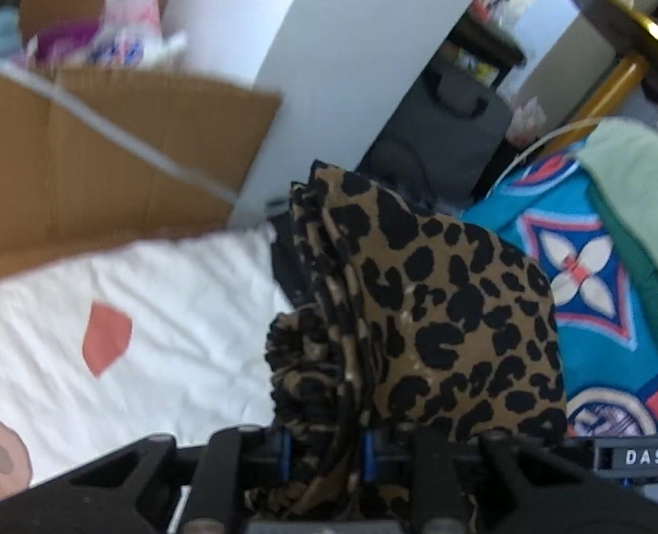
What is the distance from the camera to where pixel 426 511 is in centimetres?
5.9

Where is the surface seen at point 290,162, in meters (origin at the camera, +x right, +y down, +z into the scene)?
(-0.049, -0.134, 0.509)

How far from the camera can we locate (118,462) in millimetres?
72

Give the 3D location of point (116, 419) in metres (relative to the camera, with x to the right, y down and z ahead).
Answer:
(-0.186, 0.129, 0.303)

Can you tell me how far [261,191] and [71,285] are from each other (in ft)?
0.854

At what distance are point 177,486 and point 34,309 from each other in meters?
0.355

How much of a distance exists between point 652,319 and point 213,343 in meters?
0.546

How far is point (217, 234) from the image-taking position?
0.502m

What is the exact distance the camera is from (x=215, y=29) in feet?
1.406

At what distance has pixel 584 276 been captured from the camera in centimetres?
48.3

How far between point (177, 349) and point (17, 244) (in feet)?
0.780

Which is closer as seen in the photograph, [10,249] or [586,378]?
[10,249]

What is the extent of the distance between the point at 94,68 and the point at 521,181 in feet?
1.905

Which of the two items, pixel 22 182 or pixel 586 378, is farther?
pixel 586 378

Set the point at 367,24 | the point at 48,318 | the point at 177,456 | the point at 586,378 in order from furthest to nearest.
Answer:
the point at 586,378
the point at 367,24
the point at 48,318
the point at 177,456

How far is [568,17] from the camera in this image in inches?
52.33

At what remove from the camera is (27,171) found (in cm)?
32.5

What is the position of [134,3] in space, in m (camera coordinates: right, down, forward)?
(-0.261, -0.374, 0.429)

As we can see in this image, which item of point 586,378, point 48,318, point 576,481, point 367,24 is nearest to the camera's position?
point 576,481

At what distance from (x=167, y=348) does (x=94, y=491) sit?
33.6 centimetres

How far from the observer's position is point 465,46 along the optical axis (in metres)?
0.738

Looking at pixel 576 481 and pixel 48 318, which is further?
pixel 48 318

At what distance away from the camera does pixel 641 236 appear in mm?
418
